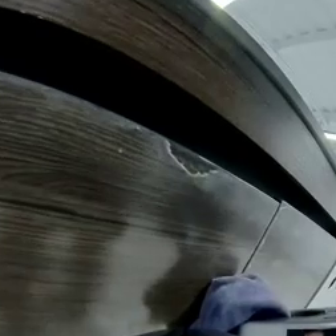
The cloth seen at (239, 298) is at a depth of 140 millimeters.
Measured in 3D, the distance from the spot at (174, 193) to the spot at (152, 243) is 40 millimeters.
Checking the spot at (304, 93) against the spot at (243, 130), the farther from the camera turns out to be the spot at (304, 93).
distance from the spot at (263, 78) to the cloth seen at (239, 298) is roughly 179 millimeters
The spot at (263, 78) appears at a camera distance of 148 millimeters.
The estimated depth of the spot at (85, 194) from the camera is 111 millimeters.
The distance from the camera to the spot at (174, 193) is 137 millimeters.
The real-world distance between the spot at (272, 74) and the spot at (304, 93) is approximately 4085 millimeters.
